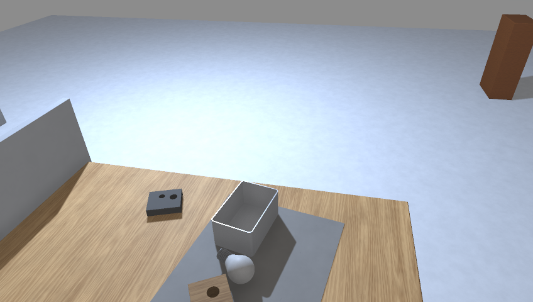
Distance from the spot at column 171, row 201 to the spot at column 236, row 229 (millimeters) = 225 millimetres
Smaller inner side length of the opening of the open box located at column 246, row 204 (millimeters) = 89 millimetres
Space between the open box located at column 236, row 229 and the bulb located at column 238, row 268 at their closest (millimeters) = 22 millimetres
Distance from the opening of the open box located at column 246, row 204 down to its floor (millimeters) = 67 millimetres
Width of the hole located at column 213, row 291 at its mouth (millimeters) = 22 millimetres
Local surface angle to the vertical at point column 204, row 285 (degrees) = 90°
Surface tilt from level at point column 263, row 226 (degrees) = 90°
